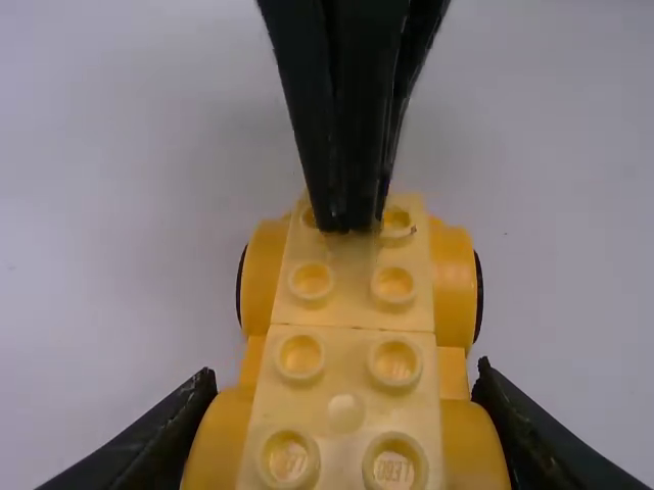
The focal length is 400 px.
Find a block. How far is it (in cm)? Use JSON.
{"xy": [345, 418], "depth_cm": 6.5}
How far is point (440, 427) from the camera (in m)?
0.066
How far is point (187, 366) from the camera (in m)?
0.114
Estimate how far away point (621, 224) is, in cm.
13.9
